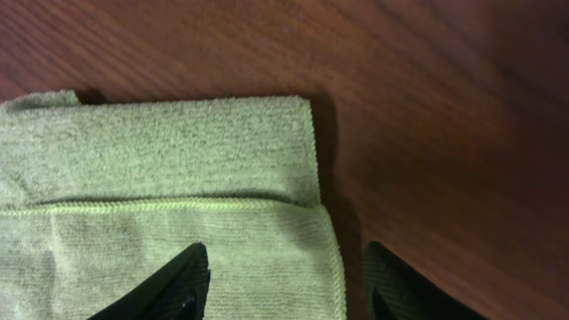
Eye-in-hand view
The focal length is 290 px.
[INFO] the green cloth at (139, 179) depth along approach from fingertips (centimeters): 5.9
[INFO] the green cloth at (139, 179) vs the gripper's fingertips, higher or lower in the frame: higher
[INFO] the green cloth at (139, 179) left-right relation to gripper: left
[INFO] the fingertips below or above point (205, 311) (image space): above
